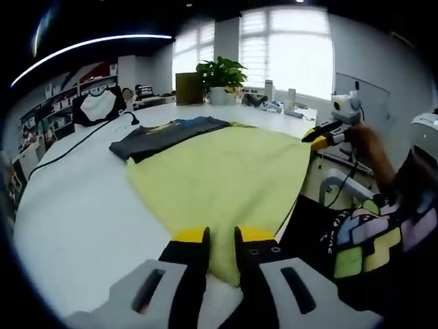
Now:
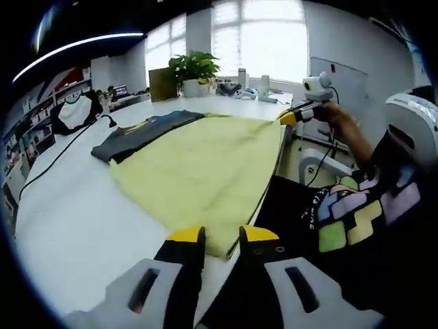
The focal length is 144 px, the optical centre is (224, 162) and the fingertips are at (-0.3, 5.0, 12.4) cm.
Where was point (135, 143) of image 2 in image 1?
[156, 144]
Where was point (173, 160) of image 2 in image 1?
[195, 167]
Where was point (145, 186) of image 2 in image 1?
[161, 192]
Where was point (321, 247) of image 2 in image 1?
[336, 272]
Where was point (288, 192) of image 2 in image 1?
[312, 214]
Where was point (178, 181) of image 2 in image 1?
[197, 191]
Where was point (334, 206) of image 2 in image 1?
[354, 231]
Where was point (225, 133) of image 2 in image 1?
[251, 145]
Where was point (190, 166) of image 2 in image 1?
[212, 176]
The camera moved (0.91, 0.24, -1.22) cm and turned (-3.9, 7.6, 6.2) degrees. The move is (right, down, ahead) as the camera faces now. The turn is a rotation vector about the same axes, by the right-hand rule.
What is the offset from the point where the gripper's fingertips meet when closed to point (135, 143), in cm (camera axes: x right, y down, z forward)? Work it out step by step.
Same point in image 1: (156, 144)
Lens distortion: too large to triangulate
Estimated depth ≈ 26.1 cm
Right of the camera ≈ -18.8 cm
Down from the camera ≈ -4.1 cm
Offset = (right, down, depth) - fingertips = (-18.8, -4.1, 26.1) - (-0.3, 5.0, 12.4) = (-18.5, -9.1, 13.7) cm
Would closing now pinch that exact spot? no
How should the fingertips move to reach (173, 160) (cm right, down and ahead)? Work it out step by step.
Same point in image 1: (195, 167)
Lens distortion: small
With the camera's turn undone = (195, 167) rotated by (3.9, -7.6, -6.2) degrees = (175, 161)
Parallax in x = 175 - 173 = 2 px, too small to triangulate
Estimated depth ≈ 22.0 cm
Right of the camera ≈ -8.1 cm
Down from the camera ≈ -0.4 cm
Offset = (right, down, depth) - fingertips = (-8.1, -0.4, 22.0) - (-0.3, 5.0, 12.4) = (-7.8, -5.4, 9.6) cm
Would closing now pinch that exact spot? no
